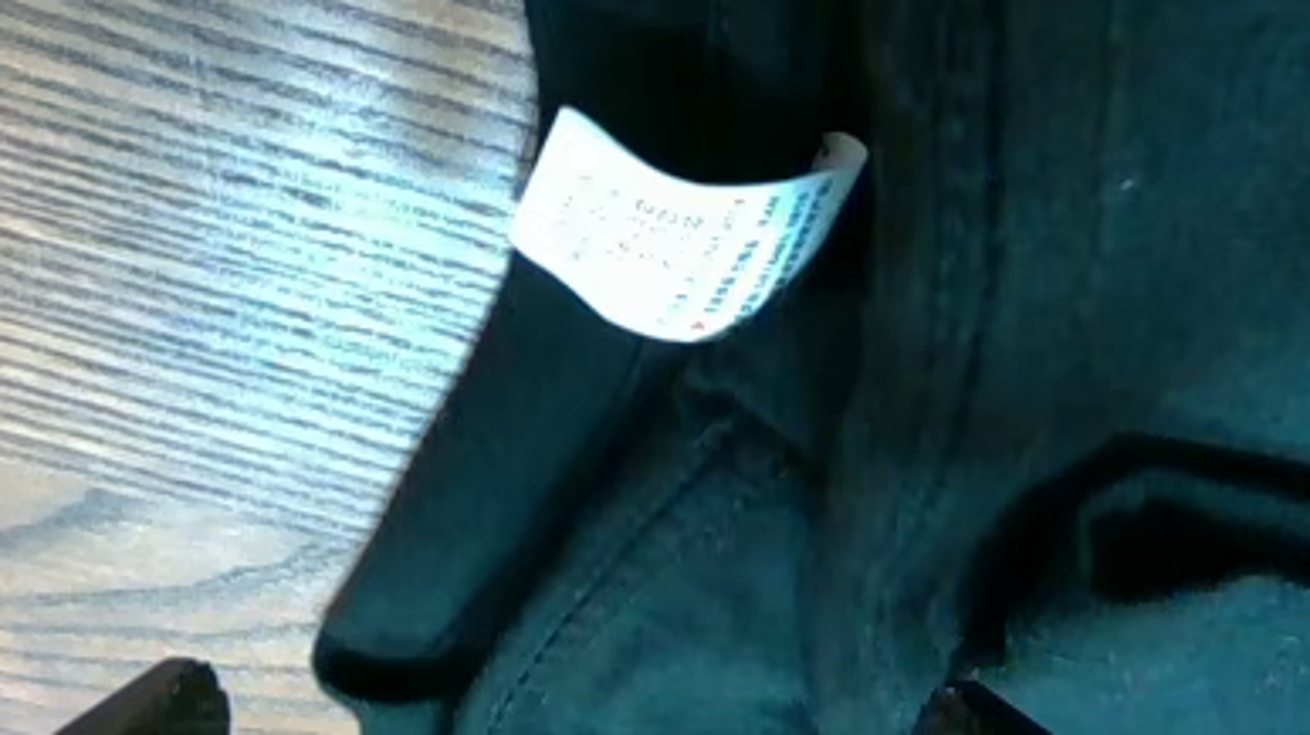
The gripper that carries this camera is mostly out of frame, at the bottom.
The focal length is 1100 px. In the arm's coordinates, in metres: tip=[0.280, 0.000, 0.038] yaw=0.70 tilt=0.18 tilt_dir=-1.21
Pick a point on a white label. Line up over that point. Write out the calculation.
White label: at (675, 248)
Where the gripper would land: (594, 386)
Gap right in the picture ≈ 0.008 m
Gap up in the picture ≈ 0.026 m
Picture right, in the arm's axes = (cos(yaw), sin(yaw)) = (cos(0.70), sin(0.70)) = (0.765, 0.644)
Picture up, in the arm's axes = (-sin(yaw), cos(yaw)) = (-0.644, 0.765)
Move = gap right * picture right + gap up * picture up = 0.008 * (0.765, 0.644) + 0.026 * (-0.644, 0.765) = (-0.011, 0.025) m
New position = tip + move = (0.280, 0.000) + (-0.011, 0.025) = (0.269, 0.025) m
Distance to move = sqrt((-0.011)^2 + 0.025^2) = 0.027 m
Already lined up (within 0.02 m)? 0.027 >= 0.02, so no
